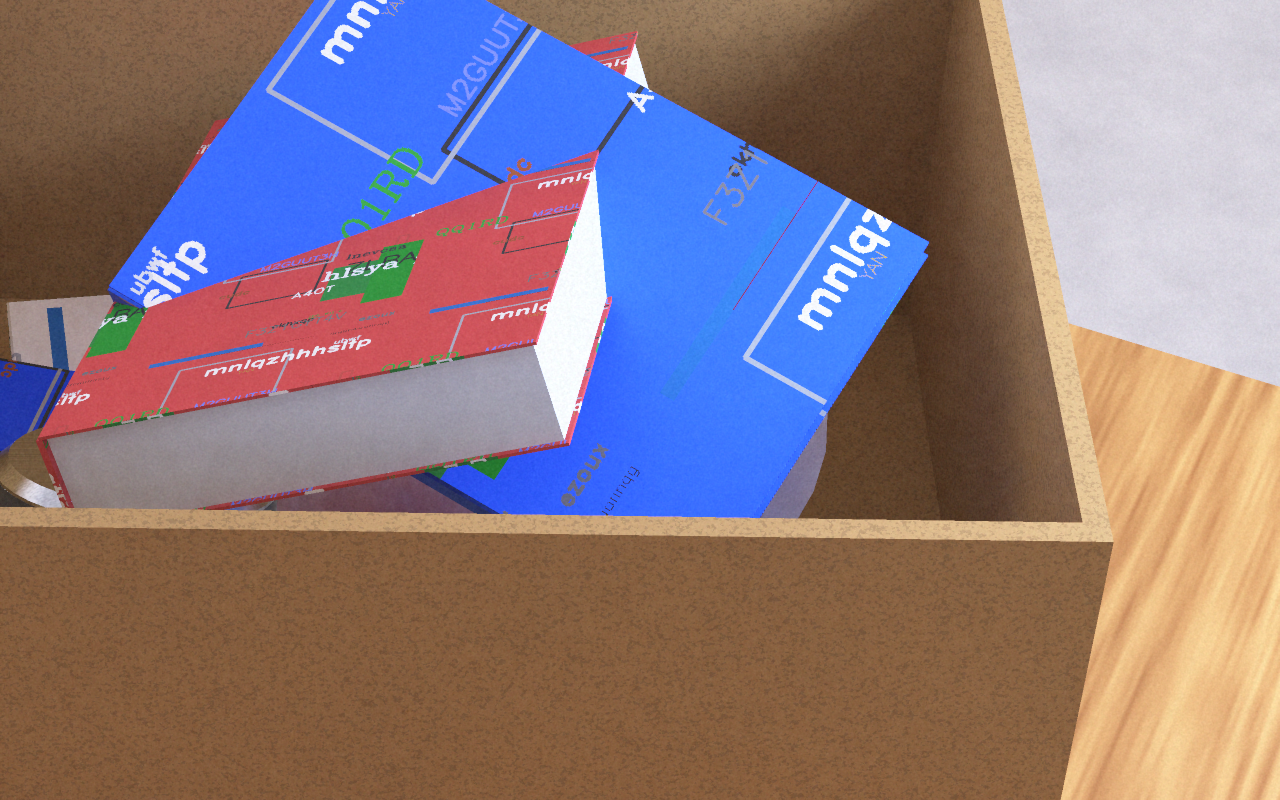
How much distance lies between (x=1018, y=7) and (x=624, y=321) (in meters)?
1.578

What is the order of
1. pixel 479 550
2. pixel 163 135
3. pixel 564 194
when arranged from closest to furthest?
pixel 479 550 → pixel 564 194 → pixel 163 135

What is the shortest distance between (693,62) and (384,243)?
19.2 centimetres

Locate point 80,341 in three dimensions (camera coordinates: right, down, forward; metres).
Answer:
(-0.188, -0.020, 1.204)

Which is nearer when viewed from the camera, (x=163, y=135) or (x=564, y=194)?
(x=564, y=194)

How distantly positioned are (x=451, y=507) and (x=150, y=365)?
5.36 inches

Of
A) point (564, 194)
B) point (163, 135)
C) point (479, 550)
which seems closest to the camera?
point (479, 550)

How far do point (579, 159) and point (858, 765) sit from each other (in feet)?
0.664

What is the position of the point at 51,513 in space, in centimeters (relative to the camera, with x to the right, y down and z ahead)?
(-15.6, 3.0, 95.0)

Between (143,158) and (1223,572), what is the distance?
394 mm

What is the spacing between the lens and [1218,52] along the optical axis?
2567 millimetres

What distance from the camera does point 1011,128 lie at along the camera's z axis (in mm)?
1105

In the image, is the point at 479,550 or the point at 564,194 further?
the point at 564,194

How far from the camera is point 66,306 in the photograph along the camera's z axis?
47.91 inches

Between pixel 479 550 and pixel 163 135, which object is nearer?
pixel 479 550

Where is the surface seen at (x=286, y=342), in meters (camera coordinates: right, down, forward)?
(-0.100, -0.016, 1.020)

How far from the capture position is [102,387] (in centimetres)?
102.7

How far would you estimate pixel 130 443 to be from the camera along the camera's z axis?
1008mm

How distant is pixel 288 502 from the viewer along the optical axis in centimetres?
114.1

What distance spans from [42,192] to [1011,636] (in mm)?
422

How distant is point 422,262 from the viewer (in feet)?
3.423

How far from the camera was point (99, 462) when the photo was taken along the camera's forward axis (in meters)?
1.013

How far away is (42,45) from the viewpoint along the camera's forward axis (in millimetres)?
1200
